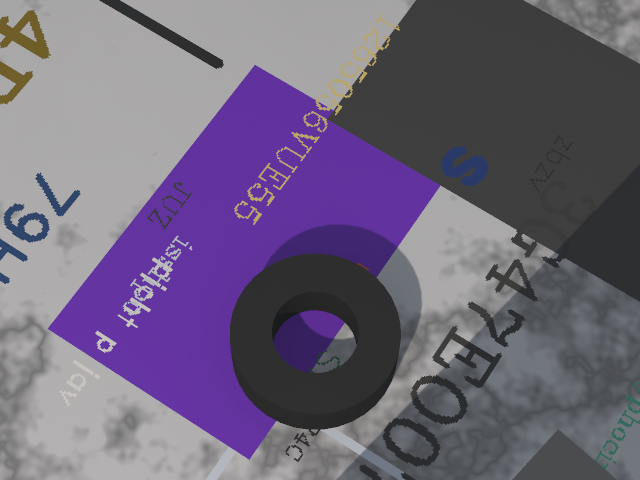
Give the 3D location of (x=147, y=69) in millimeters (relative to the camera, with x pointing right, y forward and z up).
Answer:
(-71, 620, 70)

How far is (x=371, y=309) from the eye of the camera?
557mm

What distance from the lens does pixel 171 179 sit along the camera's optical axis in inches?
23.58

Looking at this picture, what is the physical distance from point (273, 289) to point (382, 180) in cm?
7.2

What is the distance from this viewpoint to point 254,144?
60.6cm

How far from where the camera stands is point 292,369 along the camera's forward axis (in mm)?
547

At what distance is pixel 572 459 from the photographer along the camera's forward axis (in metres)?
0.377

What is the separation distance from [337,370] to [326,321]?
0.033m

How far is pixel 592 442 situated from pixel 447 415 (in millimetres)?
54

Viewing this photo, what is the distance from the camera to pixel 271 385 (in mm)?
544

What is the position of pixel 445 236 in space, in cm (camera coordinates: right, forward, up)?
(4.9, 59.1, 0.1)

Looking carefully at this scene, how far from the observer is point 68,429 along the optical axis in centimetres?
55.6

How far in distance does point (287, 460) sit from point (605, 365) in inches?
4.94

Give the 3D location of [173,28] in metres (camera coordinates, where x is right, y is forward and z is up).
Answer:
(-0.061, 0.628, 0.088)

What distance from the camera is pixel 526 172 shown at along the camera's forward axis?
603 mm

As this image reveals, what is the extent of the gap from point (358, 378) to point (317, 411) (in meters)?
0.019

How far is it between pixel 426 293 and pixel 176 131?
4.76 inches

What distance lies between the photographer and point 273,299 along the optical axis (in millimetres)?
558
